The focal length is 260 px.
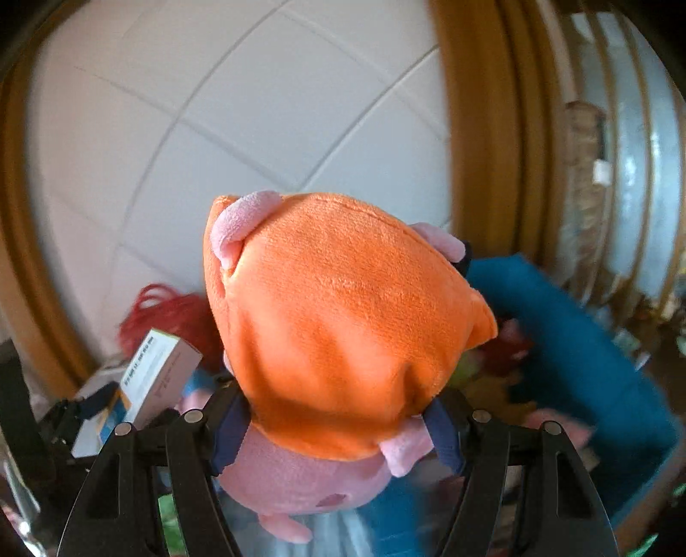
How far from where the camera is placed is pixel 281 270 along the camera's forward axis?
80 millimetres

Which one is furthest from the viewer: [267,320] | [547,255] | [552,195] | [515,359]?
[547,255]

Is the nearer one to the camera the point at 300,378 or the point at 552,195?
the point at 300,378

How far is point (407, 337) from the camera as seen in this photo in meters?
0.075

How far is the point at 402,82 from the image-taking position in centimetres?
55.9

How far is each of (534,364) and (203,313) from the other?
0.802 meters

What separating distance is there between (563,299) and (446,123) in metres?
0.594

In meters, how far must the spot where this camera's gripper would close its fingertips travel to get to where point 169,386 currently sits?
0.129

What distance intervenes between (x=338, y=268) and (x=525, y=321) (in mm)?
583

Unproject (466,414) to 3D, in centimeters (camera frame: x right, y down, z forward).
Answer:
(4.1, 3.9, 7.1)

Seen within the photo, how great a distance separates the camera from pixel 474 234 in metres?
0.704

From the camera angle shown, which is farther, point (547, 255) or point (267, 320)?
point (547, 255)

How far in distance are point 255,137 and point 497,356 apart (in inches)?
30.59

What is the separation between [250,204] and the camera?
3.27 inches

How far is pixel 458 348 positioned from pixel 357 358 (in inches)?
1.37

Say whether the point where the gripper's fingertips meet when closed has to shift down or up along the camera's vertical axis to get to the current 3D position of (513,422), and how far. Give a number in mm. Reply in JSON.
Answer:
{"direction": "down", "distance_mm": 194}

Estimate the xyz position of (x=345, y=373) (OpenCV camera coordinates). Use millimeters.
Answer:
(2, 25, 79)

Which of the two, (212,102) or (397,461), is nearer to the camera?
(397,461)

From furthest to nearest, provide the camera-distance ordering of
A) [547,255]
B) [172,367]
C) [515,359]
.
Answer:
1. [547,255]
2. [515,359]
3. [172,367]

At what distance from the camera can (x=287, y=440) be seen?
0.091 meters

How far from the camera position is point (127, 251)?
63.3 centimetres

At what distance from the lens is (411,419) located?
91 millimetres

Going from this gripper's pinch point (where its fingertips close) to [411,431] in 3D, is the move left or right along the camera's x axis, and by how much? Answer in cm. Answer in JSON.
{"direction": "right", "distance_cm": 2.7}

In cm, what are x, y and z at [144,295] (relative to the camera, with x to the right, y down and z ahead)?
(-50.6, 1.0, 55.9)

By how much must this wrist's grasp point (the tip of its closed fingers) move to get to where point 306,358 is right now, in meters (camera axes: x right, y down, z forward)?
(-0.011, -0.016, -0.050)

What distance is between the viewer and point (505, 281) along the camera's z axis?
1.788 feet

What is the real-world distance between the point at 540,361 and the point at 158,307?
93.5 cm
